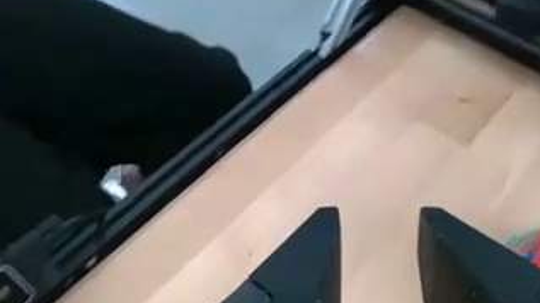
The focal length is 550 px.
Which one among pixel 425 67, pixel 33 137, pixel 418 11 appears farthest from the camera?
pixel 33 137

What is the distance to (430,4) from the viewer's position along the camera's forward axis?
51.0 cm

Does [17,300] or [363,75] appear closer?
[17,300]

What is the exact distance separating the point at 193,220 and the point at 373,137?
156mm

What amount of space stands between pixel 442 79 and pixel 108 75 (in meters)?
0.391

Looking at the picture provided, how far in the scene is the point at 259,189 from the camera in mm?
423

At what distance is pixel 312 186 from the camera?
420mm

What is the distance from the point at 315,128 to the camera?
453mm

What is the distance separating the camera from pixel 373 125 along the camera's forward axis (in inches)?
17.65

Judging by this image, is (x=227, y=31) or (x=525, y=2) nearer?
(x=525, y=2)

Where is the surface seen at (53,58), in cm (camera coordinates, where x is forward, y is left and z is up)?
(65.7, 24.6, 10.7)

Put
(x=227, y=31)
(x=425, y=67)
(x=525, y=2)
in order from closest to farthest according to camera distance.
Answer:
(x=525, y=2)
(x=425, y=67)
(x=227, y=31)

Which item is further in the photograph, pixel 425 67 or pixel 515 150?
pixel 425 67

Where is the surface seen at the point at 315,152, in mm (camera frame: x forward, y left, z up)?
(438, -38, 0)

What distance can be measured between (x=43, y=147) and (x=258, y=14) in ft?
3.853

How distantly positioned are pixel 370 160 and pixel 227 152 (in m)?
0.116

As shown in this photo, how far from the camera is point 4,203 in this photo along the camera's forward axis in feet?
1.893

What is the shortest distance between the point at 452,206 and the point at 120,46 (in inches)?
17.87

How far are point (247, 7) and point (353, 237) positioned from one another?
145.3cm

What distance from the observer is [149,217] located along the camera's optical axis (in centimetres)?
42.2

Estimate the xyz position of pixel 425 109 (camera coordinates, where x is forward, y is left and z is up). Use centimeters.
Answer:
(45.2, -13.1, 3.5)

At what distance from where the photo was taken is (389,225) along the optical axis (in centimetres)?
39.3

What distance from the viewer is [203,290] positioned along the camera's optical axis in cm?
38.0
